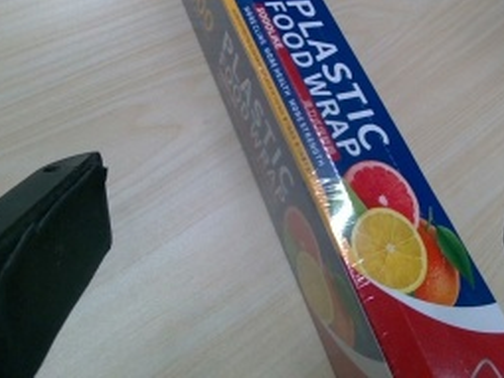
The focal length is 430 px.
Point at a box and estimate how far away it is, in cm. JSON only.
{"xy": [408, 319], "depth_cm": 14.4}
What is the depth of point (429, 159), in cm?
24.7
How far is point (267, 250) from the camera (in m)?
0.205
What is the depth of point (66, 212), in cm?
7.5
